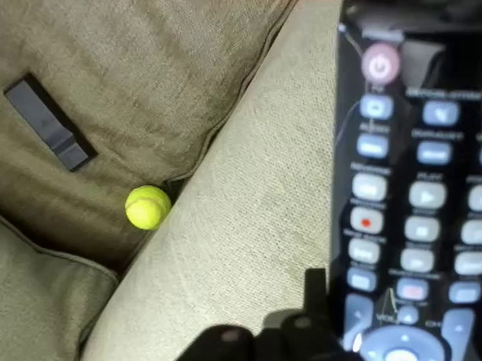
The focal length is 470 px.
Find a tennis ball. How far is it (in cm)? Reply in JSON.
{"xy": [147, 207], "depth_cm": 68.6}
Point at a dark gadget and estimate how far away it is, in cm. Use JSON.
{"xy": [37, 112], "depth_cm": 63.9}
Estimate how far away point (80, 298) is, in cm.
64.5
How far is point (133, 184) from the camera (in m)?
0.702
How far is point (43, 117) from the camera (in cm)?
64.2
